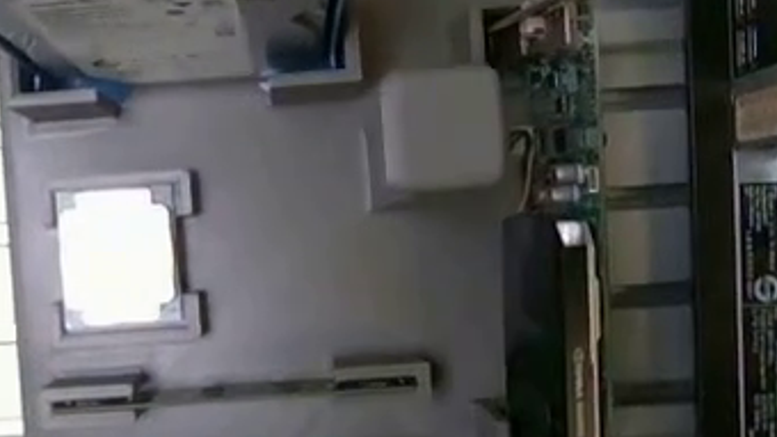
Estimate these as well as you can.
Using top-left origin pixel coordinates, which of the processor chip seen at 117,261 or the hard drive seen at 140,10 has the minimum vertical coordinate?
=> The hard drive
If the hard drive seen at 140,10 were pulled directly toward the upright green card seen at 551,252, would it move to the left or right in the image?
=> Right
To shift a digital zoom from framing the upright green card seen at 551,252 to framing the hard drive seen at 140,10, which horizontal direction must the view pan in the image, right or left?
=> Left
